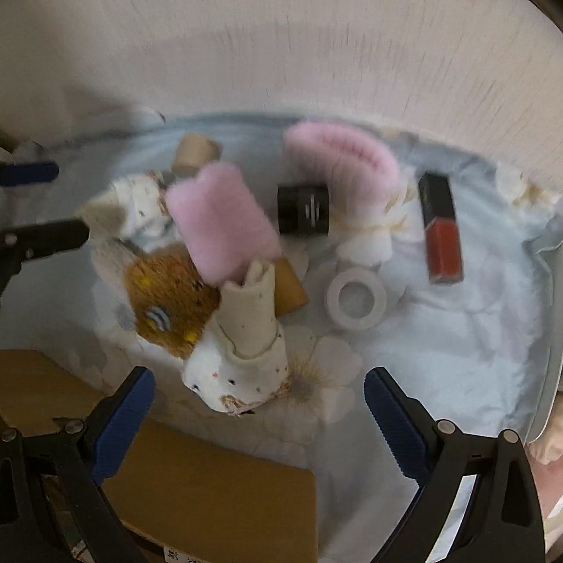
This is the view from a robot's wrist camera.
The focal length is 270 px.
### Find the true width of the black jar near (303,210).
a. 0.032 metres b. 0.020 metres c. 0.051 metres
a.

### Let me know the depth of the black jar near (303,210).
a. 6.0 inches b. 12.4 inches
a.

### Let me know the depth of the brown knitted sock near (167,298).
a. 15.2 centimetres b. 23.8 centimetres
a.

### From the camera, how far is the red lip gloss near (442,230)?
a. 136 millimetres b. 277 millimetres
a.

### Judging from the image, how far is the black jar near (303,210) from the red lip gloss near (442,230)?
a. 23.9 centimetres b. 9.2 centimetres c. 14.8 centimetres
b.

